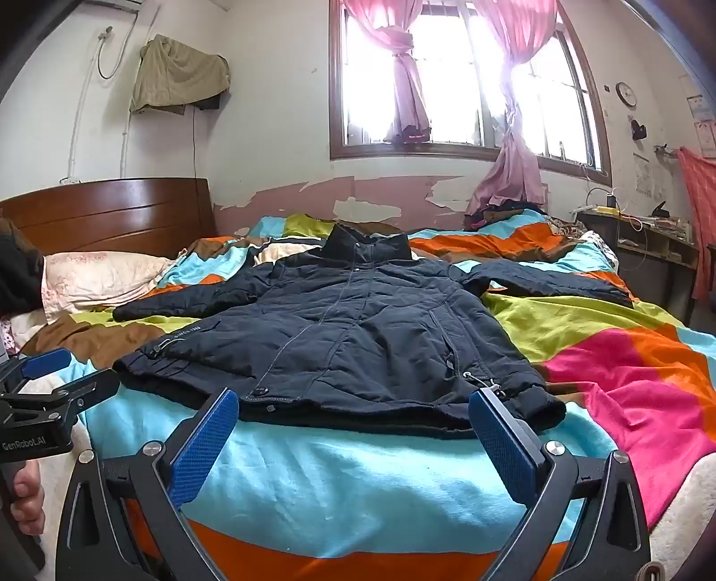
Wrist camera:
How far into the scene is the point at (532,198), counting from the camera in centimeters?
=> roughly 118.2 cm
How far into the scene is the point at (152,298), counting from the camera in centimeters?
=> roughly 66.9 cm
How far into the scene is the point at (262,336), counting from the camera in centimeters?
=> roughly 31.6 cm
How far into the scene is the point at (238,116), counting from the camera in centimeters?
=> roughly 143.0 cm
